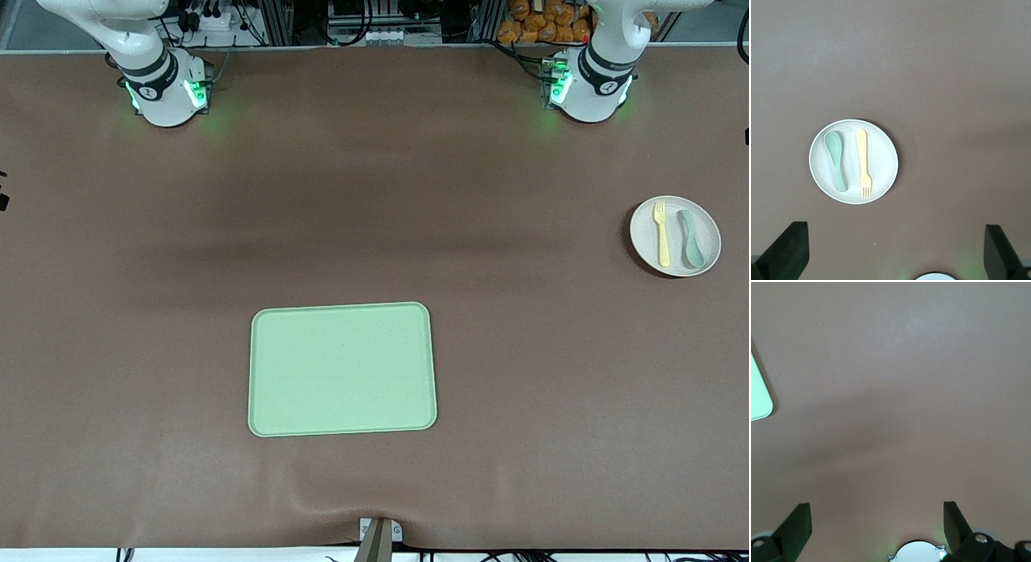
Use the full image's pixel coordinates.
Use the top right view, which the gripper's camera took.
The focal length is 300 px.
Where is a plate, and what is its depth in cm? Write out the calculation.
Pixel: (854, 162)
Opposite edges: (809, 161), (898, 161)
Span in the image = 898 - 809 = 89 px
Actual span ≈ 20.0 cm
Distance from the camera = focal length × actual span / span in the image = 300 × 20.0 / 89 = 67.4 cm
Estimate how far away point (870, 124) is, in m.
0.662
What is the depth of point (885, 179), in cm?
68.8
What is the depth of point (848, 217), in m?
0.713
